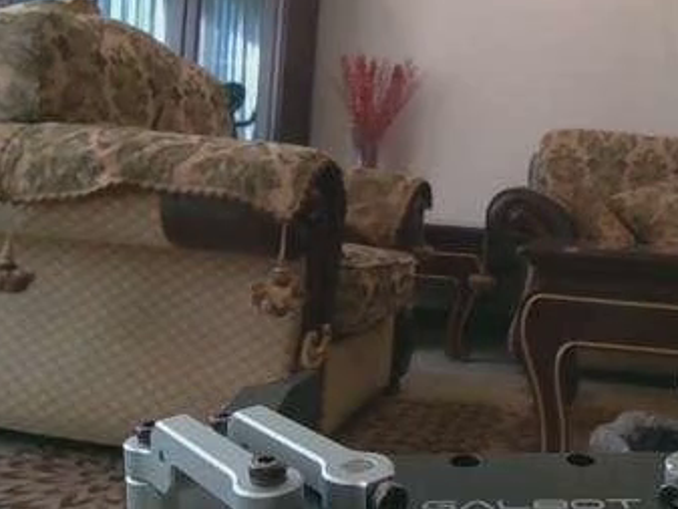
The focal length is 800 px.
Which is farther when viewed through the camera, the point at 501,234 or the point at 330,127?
the point at 330,127

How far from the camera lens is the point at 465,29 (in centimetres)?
362.5

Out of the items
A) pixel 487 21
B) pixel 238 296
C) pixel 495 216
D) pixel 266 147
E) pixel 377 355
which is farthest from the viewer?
pixel 487 21

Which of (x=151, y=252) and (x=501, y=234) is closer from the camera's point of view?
(x=151, y=252)

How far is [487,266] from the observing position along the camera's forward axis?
283.3cm

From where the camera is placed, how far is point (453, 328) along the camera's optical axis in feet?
9.360

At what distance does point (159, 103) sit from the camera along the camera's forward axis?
2.094 metres

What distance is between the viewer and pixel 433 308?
3516 mm

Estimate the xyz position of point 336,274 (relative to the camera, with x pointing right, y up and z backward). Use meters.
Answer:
(-0.001, -0.041, -1.665)

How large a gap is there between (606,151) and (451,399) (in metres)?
1.431

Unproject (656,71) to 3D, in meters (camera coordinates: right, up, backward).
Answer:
(1.426, 0.824, -3.368)

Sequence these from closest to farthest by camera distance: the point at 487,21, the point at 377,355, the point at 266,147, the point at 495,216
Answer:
the point at 266,147 < the point at 377,355 < the point at 495,216 < the point at 487,21

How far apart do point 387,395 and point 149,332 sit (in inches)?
35.94

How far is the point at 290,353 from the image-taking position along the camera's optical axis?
156.0 centimetres

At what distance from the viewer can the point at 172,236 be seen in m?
1.484

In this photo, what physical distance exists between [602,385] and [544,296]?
115.7 centimetres

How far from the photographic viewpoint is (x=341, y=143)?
149.29 inches

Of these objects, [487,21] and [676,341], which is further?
[487,21]

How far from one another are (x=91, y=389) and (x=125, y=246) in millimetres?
290

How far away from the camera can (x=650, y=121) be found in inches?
133.24

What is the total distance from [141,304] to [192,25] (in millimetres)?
2297

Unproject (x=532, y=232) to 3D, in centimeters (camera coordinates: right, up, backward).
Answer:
(65.5, 7.4, -264.0)

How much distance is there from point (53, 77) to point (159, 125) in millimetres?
373
